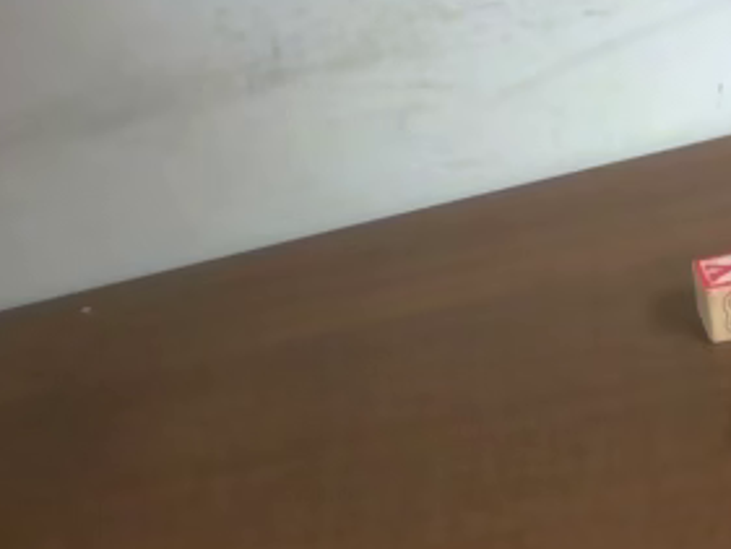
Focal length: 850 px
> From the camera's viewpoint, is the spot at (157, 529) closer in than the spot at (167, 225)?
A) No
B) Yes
B)
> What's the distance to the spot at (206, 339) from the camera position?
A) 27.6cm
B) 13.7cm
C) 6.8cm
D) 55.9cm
D)
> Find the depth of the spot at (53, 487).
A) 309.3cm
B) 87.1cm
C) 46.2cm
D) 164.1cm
C)
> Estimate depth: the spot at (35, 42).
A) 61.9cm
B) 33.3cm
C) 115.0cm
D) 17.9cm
A)
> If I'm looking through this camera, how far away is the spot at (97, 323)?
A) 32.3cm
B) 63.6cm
B)
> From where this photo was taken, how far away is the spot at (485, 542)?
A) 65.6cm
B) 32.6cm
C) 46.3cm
B)
